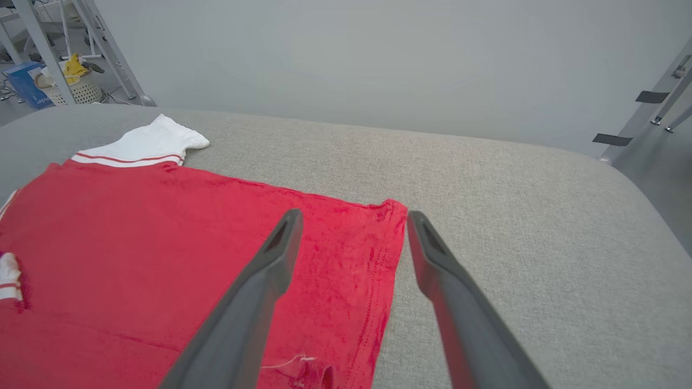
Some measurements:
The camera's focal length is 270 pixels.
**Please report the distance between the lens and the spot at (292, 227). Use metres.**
0.095 metres.

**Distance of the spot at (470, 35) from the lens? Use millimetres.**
452 millimetres.

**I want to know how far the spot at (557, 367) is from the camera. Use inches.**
7.0 inches.

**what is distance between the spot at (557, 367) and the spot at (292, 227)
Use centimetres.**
21.7 centimetres.

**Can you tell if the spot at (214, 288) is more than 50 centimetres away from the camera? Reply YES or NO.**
NO.

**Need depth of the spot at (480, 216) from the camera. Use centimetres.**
27.2 centimetres.

